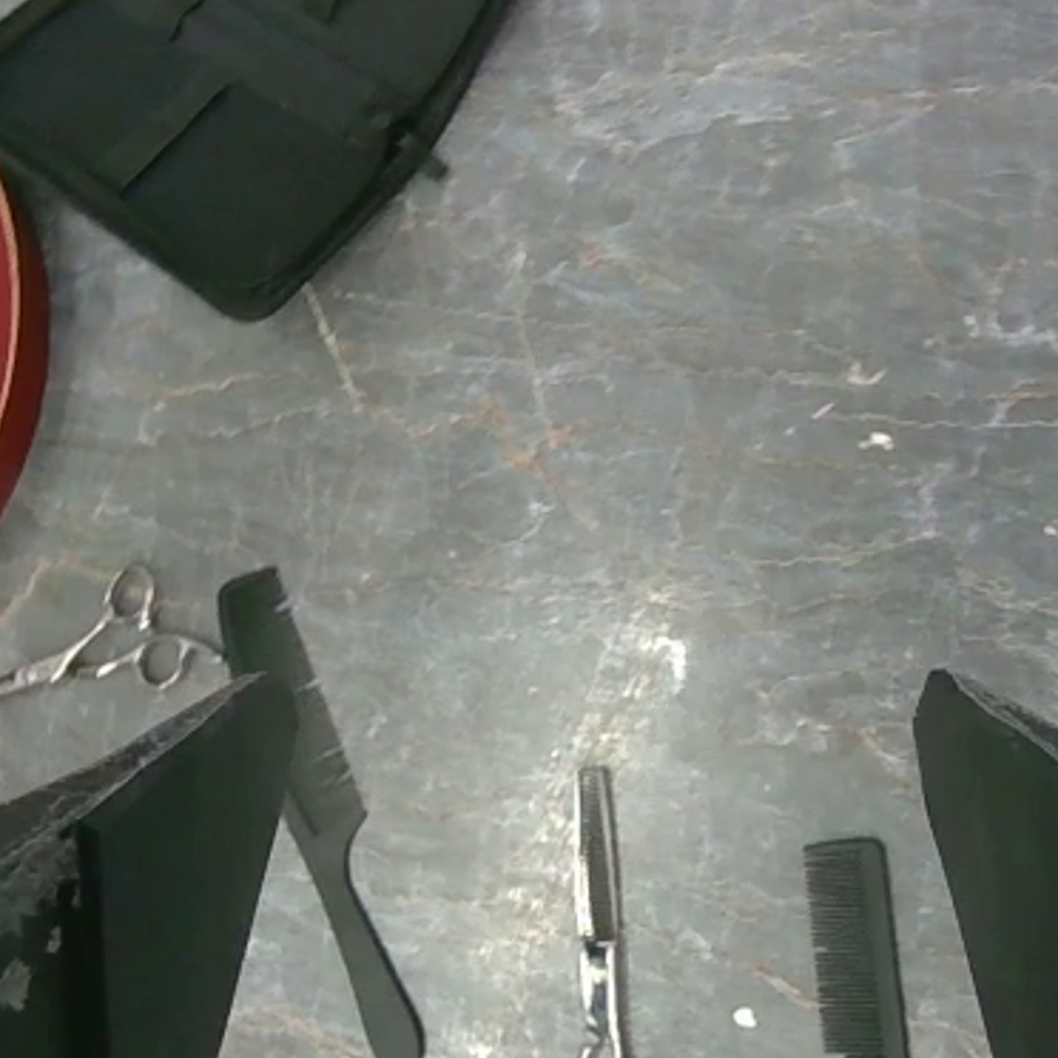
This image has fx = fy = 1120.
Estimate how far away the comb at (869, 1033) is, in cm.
36.9
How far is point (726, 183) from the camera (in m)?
0.42
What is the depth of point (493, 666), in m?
0.42
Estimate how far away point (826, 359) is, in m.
0.40
